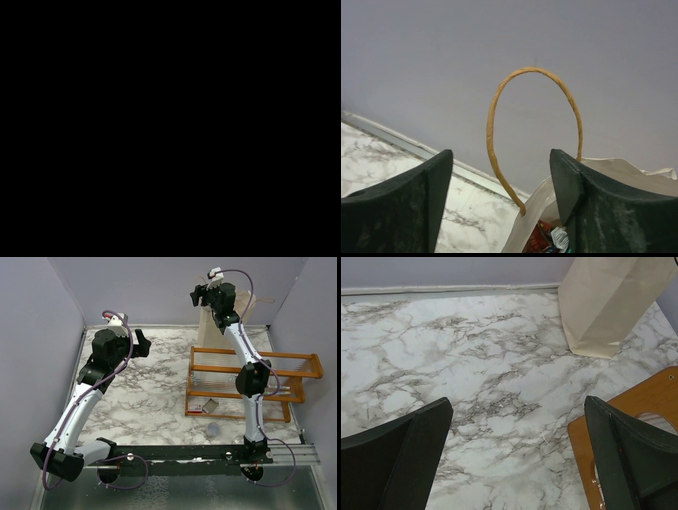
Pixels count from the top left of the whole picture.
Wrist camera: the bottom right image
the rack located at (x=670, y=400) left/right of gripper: Right.
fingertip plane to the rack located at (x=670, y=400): 6.3 cm.
